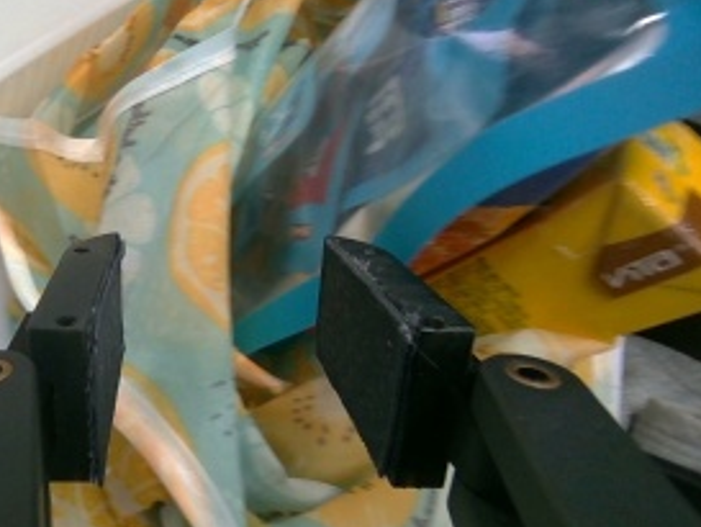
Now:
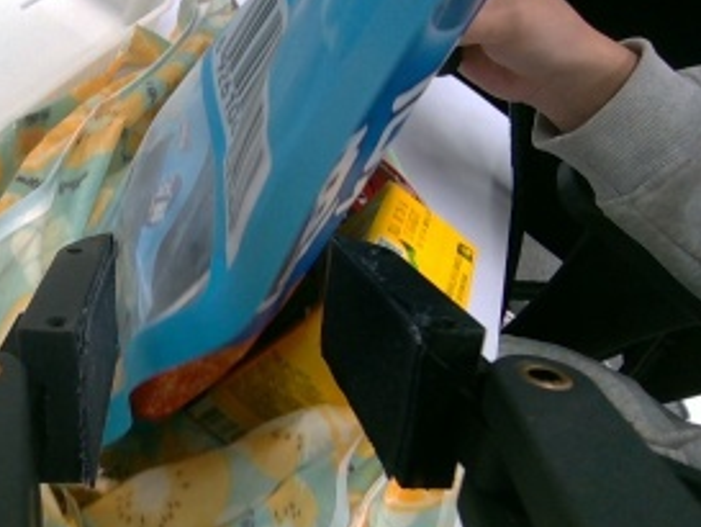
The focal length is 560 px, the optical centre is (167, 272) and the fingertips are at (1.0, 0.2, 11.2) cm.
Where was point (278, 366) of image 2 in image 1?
[480, 277]
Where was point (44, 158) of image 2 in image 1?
[206, 18]
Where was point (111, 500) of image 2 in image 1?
[287, 401]
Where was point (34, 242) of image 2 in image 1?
[223, 89]
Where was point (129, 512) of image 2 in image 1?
[309, 418]
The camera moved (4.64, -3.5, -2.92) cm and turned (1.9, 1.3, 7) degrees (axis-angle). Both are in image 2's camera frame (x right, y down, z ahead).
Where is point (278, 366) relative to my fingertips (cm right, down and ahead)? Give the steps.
In image 1: (480, 277)
Lens distortion: small
Without the rotation = (480, 277) rotated by (-1.9, -1.3, -7) degrees = (463, 258)
Parallax in x = 463 - 278 = 185 px
Pixels from centre = 463 - 167 = 296 px
Depth = (focal length * move right - pixels from centre * move ahead) / parallax = (560 * 4.64 - 296 * (-2.92)) / 185 = (2598.4 - (-864.32)) / 185 = 3462.72 / 185 = 18.7 cm
Right of the camera = (x - centre x) * depth / focal length = (278 - 167) * 18.7 / 560 = 3.7 cm
Down from the camera = (y - centre y) * depth / focal length = (366 - 272) * 18.7 / 560 = 3.1 cm
From the fingertips = (right, down, depth) - fingertips = (3.7, 3.1, 18.7) - (1.0, 0.2, 11.2) = (2.7, 2.9, 7.5) cm
Between the fingers? no
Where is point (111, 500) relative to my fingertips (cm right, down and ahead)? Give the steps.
In image 1: (287, 401)
Lens distortion: small
Without the rotation = (287, 401) rotated by (-1.9, -1.3, -7) degrees = (291, 405)
Parallax in x = 291 - 111 = 180 px
Pixels from centre = 291 - 167 = 124 px
Depth = (focal length * move right - pixels from centre * move ahead) / parallax = (560 * 4.64 - 124 * (-2.92)) / 180 = (2598.4 - (-362.08)) / 180 = 2960.48 / 180 = 16.4 cm
Right of the camera = (x - centre x) * depth / focal length = (111 - 167) * 16.4 / 560 = -1.6 cm
Down from the camera = (y - centre y) * depth / focal length = (500 - 272) * 16.4 / 560 = 6.7 cm
From the fingertips = (right, down, depth) - fingertips = (-1.6, 6.7, 16.4) - (1.0, 0.2, 11.2) = (-2.6, 6.5, 5.2) cm
Between the fingers? no
